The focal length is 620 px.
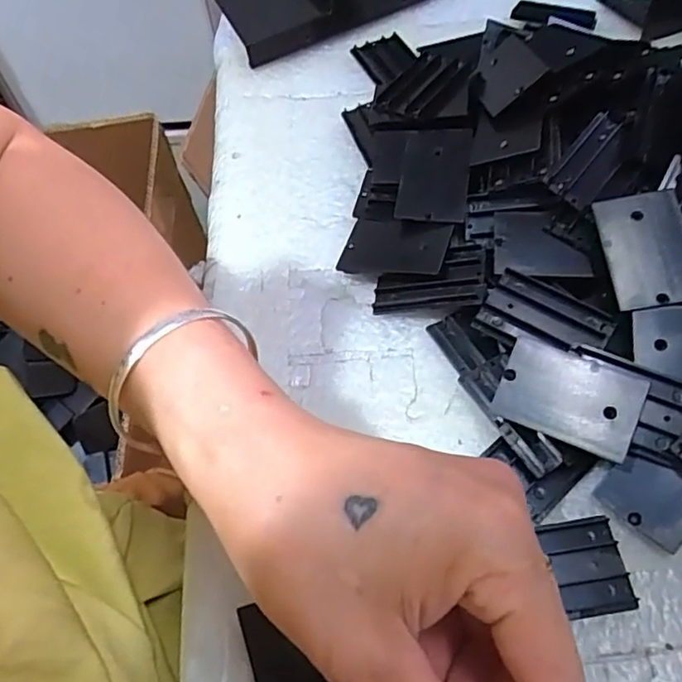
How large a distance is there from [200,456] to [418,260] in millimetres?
174

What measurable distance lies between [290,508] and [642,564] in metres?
0.163

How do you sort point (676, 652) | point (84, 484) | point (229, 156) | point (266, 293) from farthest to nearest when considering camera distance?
1. point (229, 156)
2. point (266, 293)
3. point (84, 484)
4. point (676, 652)

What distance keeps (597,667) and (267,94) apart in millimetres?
362

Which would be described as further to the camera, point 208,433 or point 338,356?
point 338,356

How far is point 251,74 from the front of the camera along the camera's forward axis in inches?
16.18

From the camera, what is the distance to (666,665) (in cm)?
22.5

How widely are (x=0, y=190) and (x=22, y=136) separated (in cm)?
2.5

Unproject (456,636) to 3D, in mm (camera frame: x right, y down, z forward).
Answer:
(35, 90, 188)

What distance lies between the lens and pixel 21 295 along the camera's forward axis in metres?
0.237

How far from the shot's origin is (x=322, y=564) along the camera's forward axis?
0.154 m

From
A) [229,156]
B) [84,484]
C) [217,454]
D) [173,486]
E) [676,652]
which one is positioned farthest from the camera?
[173,486]

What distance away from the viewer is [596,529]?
246 millimetres

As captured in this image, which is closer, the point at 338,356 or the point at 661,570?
the point at 661,570

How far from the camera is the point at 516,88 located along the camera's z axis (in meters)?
0.329

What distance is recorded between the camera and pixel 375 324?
31.0 cm

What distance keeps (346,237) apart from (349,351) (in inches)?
2.75

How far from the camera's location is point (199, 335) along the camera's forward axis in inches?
7.97

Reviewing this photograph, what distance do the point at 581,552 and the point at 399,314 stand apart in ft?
0.442

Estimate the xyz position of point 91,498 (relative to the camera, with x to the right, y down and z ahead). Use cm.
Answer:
(-11.3, 7.1, 27.9)

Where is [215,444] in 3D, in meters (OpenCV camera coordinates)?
(-0.035, 0.029, 0.174)

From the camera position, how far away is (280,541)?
157 millimetres

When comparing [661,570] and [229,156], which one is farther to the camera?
[229,156]
